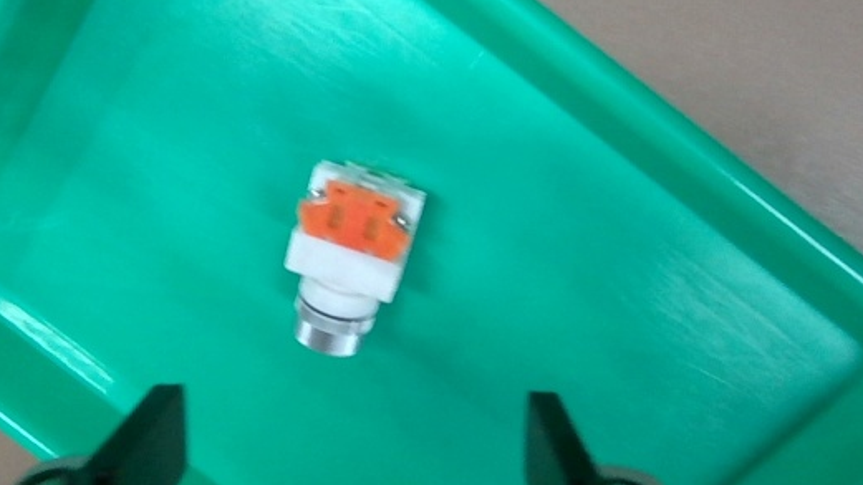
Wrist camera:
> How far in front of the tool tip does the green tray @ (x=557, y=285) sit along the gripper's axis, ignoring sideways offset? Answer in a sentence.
The gripper's remaining advance to be level with the green tray @ (x=557, y=285) is 6.9 centimeters.
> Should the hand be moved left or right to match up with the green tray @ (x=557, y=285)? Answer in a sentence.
With respect to the fingers, the green tray @ (x=557, y=285) is located on the right.
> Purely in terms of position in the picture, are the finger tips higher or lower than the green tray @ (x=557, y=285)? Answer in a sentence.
The finger tips are lower in the picture.
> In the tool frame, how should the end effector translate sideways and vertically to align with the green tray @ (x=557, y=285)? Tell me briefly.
Go 6.8 centimeters right and 2.2 centimeters up.
